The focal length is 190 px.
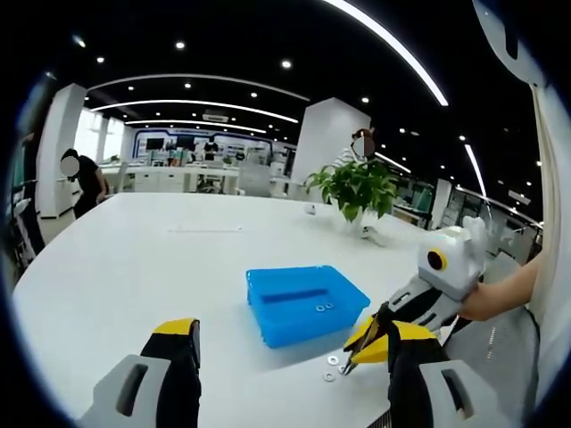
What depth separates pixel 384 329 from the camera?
17.1cm

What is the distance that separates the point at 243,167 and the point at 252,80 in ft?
7.707

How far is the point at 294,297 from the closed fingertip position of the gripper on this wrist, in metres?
0.214

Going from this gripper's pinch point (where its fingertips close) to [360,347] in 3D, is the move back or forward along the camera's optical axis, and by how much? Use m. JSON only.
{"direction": "forward", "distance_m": 0.049}

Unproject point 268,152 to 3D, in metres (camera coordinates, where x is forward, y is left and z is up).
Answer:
(4.832, 0.763, 2.218)

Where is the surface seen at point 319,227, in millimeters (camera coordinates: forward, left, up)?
(791, -98, 18)

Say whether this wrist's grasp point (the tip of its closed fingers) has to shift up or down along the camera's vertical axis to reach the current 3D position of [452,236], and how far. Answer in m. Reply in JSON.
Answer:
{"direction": "up", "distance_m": 0.054}

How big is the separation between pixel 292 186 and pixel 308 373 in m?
3.157

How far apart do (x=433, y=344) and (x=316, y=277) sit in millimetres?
281

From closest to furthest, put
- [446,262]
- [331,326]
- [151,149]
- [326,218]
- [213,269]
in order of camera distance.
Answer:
[446,262], [331,326], [213,269], [326,218], [151,149]

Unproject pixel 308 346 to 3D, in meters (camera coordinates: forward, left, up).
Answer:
(0.226, -0.016, -0.158)

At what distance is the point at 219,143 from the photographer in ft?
14.792

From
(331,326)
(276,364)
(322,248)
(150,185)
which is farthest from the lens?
(150,185)

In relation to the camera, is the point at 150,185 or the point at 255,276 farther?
the point at 150,185

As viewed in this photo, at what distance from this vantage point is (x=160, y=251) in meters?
0.350

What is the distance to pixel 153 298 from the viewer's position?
0.224m

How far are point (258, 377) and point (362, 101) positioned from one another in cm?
395.8

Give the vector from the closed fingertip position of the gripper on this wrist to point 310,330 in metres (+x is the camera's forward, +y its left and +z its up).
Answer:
(0.109, -0.014, -0.071)

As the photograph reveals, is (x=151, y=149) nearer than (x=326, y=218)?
No

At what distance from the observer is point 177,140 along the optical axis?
400.6 cm

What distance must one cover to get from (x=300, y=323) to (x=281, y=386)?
8.3 cm

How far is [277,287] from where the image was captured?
0.311m

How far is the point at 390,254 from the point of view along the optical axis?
0.649m

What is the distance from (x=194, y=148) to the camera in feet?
14.118

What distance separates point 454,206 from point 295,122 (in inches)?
210.65

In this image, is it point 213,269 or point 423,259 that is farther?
point 213,269

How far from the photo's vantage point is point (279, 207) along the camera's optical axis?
1.012 m
